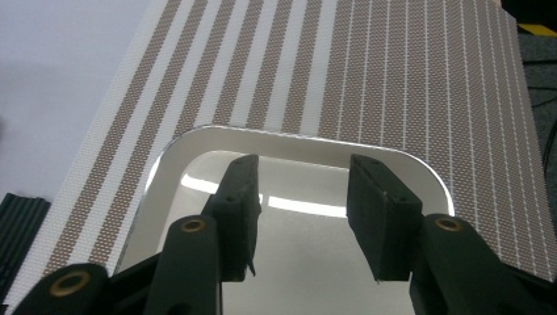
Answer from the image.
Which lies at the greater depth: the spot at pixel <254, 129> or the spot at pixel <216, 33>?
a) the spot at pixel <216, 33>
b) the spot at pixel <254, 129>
a
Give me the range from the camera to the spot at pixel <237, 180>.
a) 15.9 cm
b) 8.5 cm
b
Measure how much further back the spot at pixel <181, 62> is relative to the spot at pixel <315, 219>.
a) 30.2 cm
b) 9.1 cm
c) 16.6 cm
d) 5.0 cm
d
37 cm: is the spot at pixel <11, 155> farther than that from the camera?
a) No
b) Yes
a
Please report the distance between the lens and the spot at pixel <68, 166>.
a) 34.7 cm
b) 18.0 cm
b
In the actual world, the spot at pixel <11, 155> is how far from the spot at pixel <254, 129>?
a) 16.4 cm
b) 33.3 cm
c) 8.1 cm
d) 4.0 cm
a
